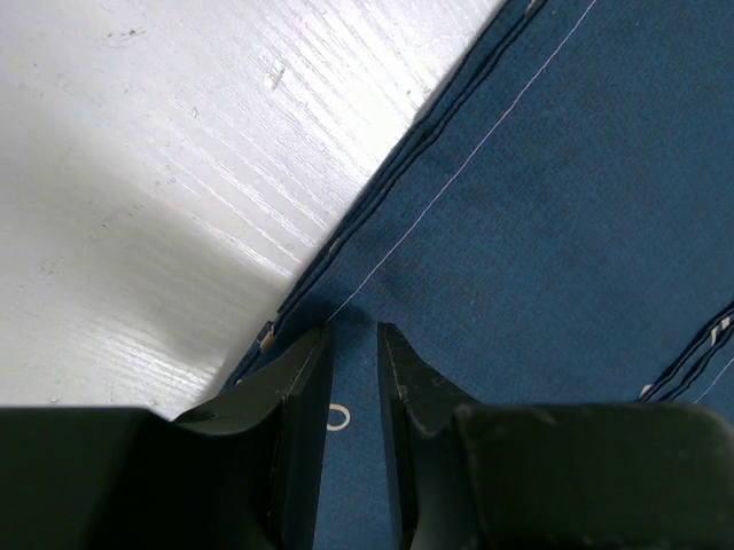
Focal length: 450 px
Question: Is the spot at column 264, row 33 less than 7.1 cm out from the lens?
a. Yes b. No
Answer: b

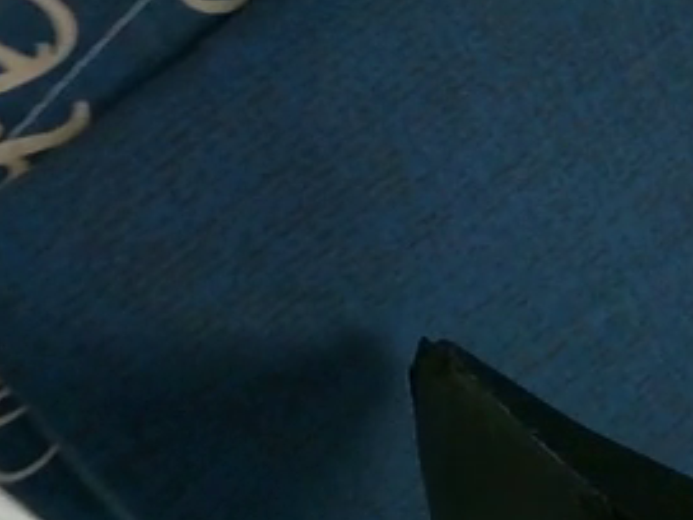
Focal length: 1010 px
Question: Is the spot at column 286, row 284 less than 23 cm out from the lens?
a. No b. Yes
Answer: b

